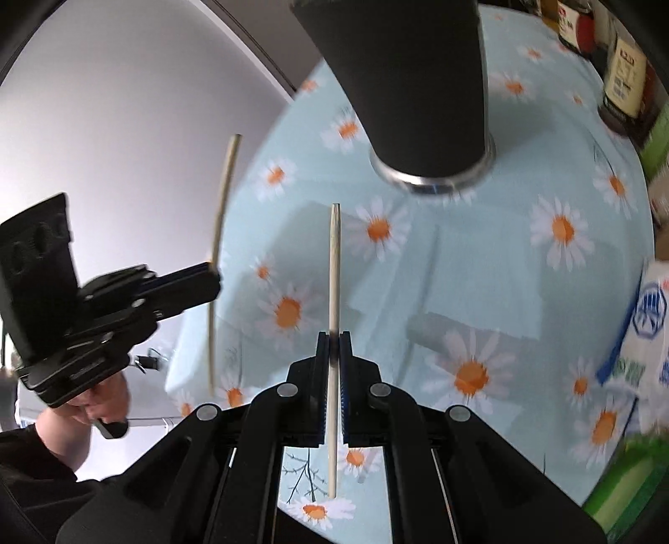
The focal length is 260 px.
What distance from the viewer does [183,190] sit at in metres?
1.168

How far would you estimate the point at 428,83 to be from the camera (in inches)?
3.35

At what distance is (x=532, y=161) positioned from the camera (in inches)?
5.84

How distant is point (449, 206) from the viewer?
0.174 meters

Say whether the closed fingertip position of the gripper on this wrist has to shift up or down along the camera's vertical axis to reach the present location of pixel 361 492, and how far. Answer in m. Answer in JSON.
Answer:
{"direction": "down", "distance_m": 0.125}

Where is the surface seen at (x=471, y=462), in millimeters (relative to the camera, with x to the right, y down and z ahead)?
(35, 46, 44)

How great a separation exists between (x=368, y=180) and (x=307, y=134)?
0.377ft

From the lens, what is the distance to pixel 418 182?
0.547 feet

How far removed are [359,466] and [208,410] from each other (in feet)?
0.461

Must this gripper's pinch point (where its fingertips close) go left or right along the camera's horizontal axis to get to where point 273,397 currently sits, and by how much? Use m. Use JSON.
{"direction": "left", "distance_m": 0.020}

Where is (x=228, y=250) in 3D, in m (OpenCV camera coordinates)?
(-0.113, -0.030, 0.265)

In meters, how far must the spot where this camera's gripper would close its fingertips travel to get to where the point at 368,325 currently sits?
0.055

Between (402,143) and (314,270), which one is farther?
(314,270)

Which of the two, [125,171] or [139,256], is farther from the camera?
[139,256]

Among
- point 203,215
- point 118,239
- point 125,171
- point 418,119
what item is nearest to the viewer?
point 418,119

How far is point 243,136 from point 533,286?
1649 millimetres

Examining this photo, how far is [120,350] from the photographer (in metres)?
0.096

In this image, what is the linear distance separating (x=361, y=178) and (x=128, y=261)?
1.331m

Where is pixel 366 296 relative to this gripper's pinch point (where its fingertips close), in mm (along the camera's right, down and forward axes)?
(24, -23, 56)

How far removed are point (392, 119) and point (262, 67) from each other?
1641 millimetres

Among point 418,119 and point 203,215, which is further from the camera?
point 203,215

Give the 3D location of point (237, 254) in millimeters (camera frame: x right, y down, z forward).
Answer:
(-99, -24, 257)

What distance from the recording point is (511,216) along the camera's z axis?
0.150 meters

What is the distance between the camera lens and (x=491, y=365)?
0.442 ft

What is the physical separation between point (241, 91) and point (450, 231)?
162.4 cm

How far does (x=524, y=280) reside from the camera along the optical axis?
13.7 cm

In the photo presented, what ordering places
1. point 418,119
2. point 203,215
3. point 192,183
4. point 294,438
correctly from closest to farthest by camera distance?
point 294,438 → point 418,119 → point 192,183 → point 203,215
